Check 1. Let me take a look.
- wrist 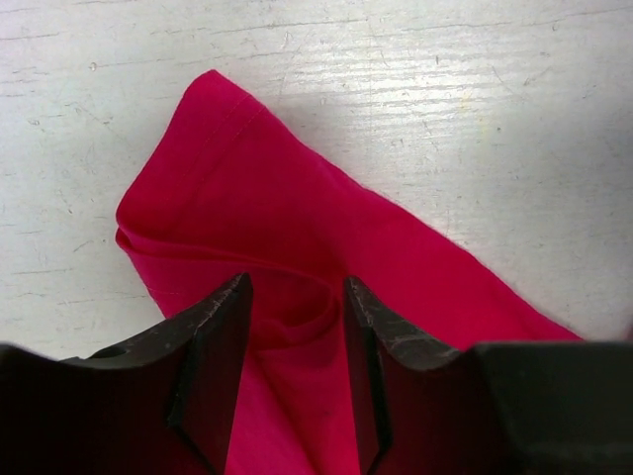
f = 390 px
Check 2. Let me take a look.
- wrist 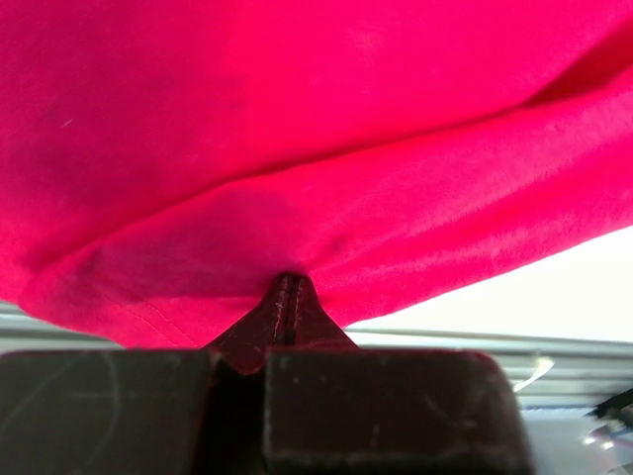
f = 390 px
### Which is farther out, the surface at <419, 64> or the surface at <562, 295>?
the surface at <562, 295>

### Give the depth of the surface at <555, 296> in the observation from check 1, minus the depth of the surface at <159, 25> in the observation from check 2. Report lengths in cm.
8.9 cm

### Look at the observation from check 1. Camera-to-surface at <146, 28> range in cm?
approx. 15.0 cm

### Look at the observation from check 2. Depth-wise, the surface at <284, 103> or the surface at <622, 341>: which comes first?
the surface at <284, 103>

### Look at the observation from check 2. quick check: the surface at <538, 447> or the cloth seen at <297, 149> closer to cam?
the cloth seen at <297, 149>

